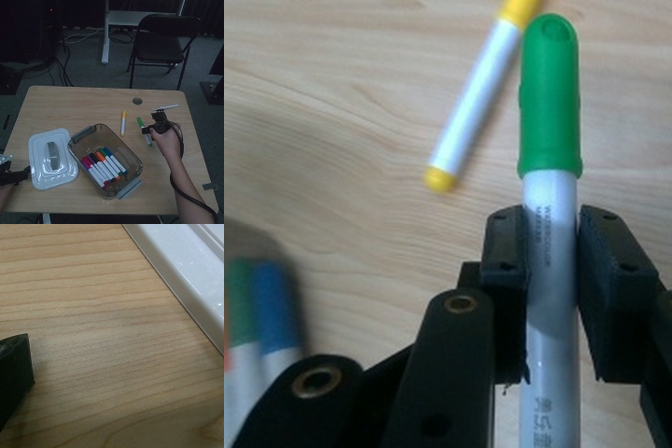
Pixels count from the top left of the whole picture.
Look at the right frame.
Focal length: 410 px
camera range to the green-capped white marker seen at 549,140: 99 mm
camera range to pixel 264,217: 256 mm
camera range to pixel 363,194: 229 mm
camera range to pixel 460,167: 206 mm
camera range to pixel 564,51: 102 mm
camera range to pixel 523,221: 101 mm
